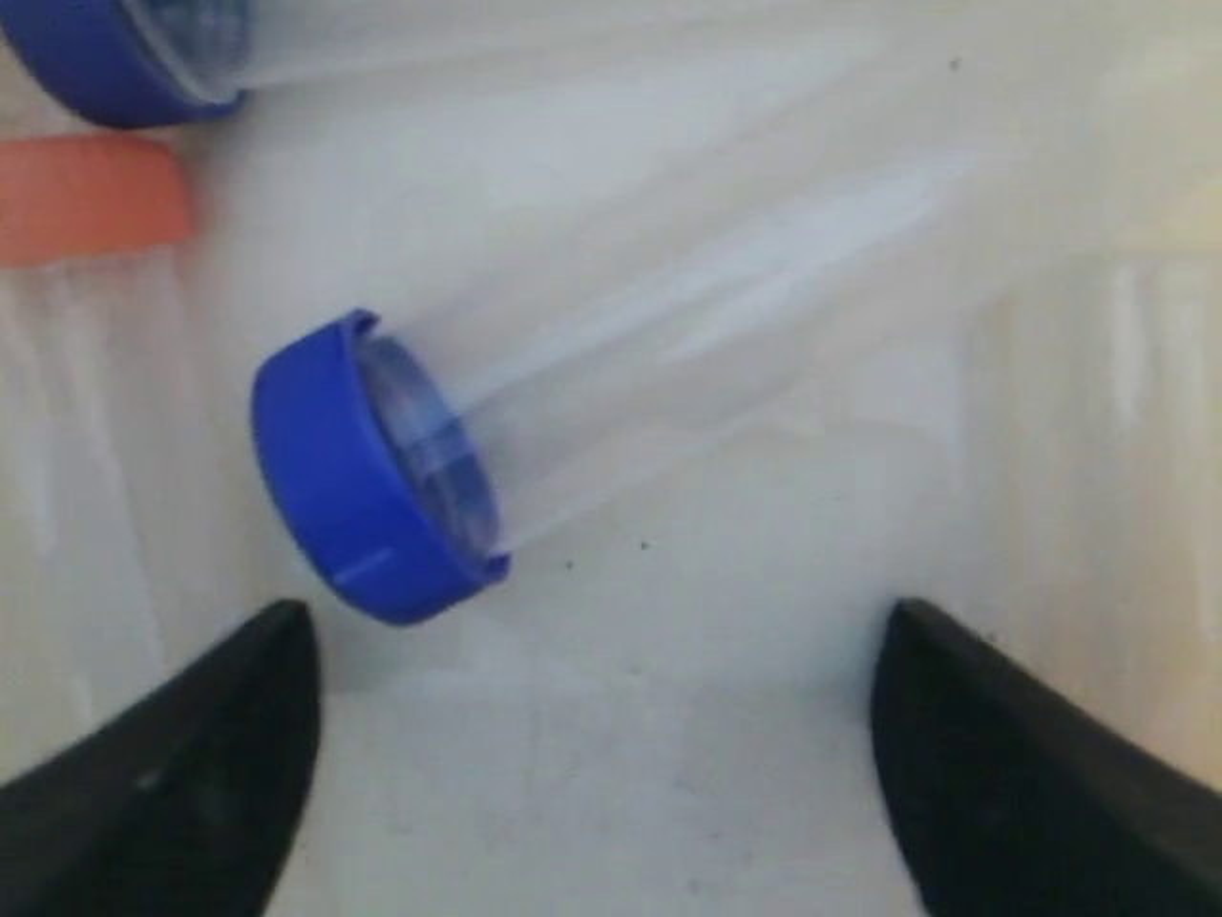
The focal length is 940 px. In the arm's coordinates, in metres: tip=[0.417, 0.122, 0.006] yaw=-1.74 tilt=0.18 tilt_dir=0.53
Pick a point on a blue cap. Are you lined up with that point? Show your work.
Blue cap: at (375, 530)
Where the gripper would land: (609, 647)
Offset right in the picture ≈ -0.020 m
Offset up in the picture ≈ 0.027 m
Picture right, in the arm's axes = (cos(yaw), sin(yaw)) = (cos(-1.74), sin(-1.74)) = (-0.168, -0.986)
Picture up, in the arm's axes = (-sin(yaw), cos(yaw)) = (0.986, -0.168)
Move = offset right × picture right + offset up × picture up = -0.020 × (-0.168, -0.986) + 0.027 × (0.986, -0.168) = (0.030, 0.015) m
Target = tip + move = (0.417, 0.122) + (0.030, 0.015) = (0.447, 0.137) m
Distance to move = √(0.030² + 0.015²) = 0.034 m
Lined up (within 0.02 m)? 0.034 ≥ 0.02, so no
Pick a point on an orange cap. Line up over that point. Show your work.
Orange cap: at (90, 195)
Where the gripper would land: (609, 647)
Offset right in the picture ≈ -0.055 m
Offset up in the picture ≈ 0.057 m
Picture right, in the arm's axes = (cos(yaw), sin(yaw)) = (cos(-1.74), sin(-1.74)) = (-0.168, -0.986)
Picture up, in the arm's axes = (-sin(yaw), cos(yaw)) = (0.986, -0.168)
Move = offset right × picture right + offset up × picture up = -0.055 × (-0.168, -0.986) + 0.057 × (0.986, -0.168) = (0.065, 0.045) m
Target = tip + move = (0.417, 0.122) + (0.065, 0.045) = (0.482, 0.167) m
Distance to move = √(0.065² + 0.045²) = 0.079 m
Already lined up (within 0.02 m)? 0.079 ≥ 0.02, so no
